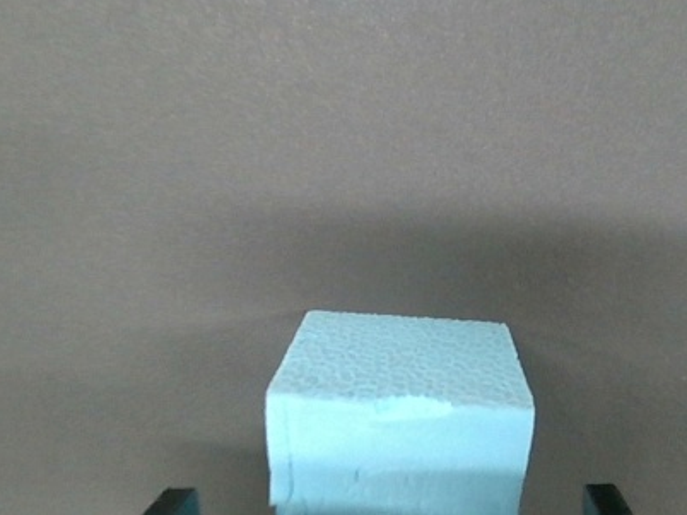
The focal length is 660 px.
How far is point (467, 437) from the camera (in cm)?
13.0
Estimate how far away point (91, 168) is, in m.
0.175
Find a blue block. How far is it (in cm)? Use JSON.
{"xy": [399, 416], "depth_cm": 12.9}
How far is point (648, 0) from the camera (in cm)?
16.7
